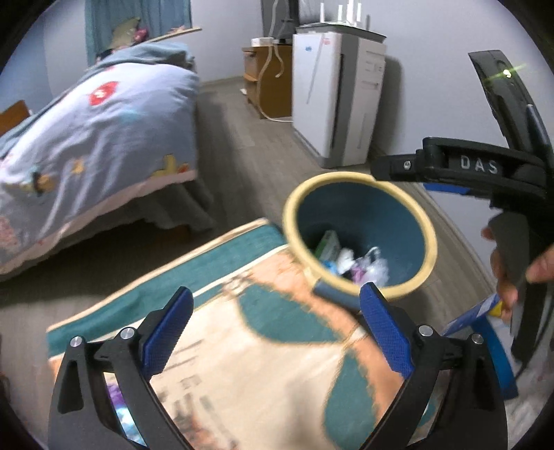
Pixel [239, 236] is it farther from camera than pixel [296, 164]? Yes or no?

No

I'd like the distance from the camera to pixel [333, 228]. (in inches) Answer in a sentence.

The depth of pixel [333, 228] is 19.0 inches.

Depth of pixel [401, 336] from the viewer? (in inches) Answer in a sentence.

By my estimate, pixel [401, 336] is 2.5 inches from the camera.

closer to camera: pixel [268, 241] or pixel [319, 357]? Answer in a sentence.

Between pixel [319, 357] and pixel [268, 241], the nearer to the camera turns out to be pixel [319, 357].

